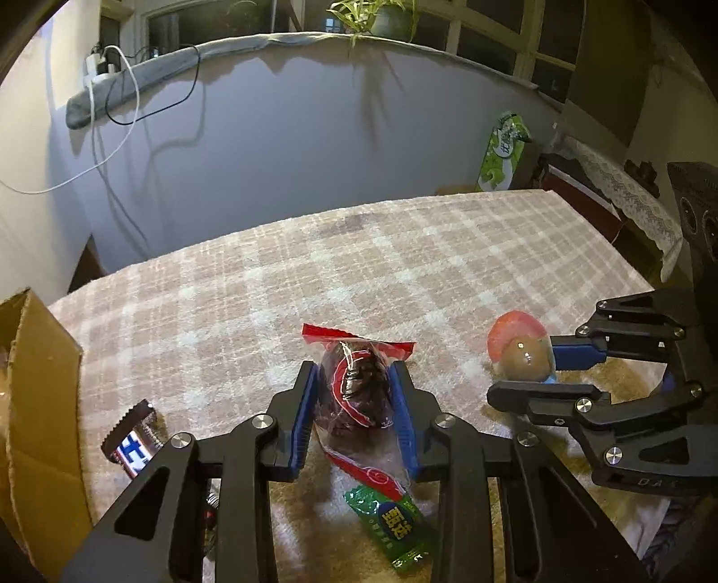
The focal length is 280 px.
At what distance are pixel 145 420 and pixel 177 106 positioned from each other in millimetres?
537

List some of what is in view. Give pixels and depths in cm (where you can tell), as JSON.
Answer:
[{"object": "blue-and-white chocolate bar", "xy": [131, 441]}, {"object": "checked tablecloth", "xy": [359, 269], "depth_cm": 18.6}, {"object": "green candy packet", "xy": [395, 529], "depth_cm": 8.4}, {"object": "open cardboard box", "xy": [32, 403]}]

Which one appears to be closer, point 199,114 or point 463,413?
point 463,413

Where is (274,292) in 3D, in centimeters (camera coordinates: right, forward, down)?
(-5.0, 16.8, -0.4)

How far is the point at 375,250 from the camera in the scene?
0.201 m

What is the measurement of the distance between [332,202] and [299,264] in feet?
1.758

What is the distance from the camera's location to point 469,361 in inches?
5.79

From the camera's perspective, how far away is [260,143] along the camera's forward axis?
19.05 inches

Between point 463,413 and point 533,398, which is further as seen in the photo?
point 463,413

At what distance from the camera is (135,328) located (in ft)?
0.453

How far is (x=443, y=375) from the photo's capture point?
141 millimetres

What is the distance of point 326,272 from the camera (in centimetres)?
18.2

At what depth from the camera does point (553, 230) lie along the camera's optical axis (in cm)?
25.8

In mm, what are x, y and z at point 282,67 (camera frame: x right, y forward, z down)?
(-136, 379, -441)

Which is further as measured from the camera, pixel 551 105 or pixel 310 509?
pixel 551 105

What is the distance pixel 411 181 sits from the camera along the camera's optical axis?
28.51 inches

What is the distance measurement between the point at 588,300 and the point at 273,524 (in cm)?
28.8

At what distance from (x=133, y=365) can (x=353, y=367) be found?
133mm
